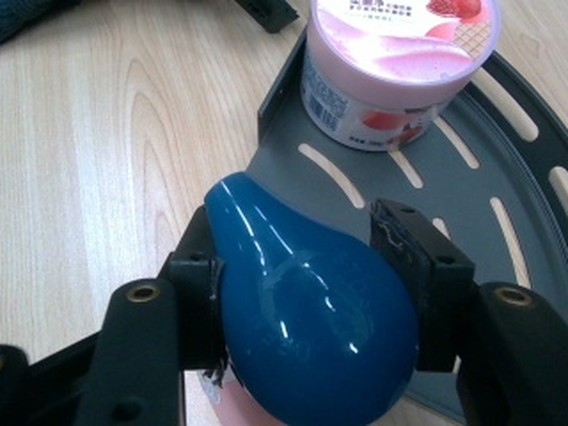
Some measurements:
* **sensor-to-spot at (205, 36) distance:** 27.6cm
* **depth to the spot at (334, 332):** 7.0cm
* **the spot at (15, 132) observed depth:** 24.4cm
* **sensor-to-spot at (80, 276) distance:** 21.7cm
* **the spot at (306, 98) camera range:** 24.4cm
